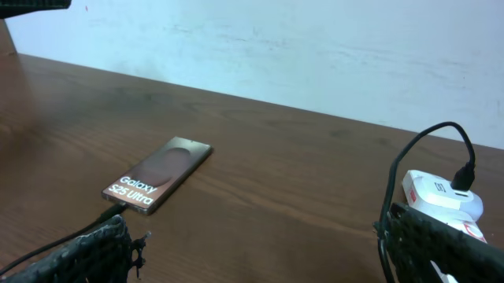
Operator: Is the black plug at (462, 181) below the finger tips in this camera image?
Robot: no
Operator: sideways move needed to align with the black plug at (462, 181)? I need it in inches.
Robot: 9.6 to the right
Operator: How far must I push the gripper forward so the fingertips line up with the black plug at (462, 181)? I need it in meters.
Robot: 0.176
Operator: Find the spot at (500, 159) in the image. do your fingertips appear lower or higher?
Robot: lower
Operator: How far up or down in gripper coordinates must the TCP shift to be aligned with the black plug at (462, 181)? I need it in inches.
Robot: 3.7 down
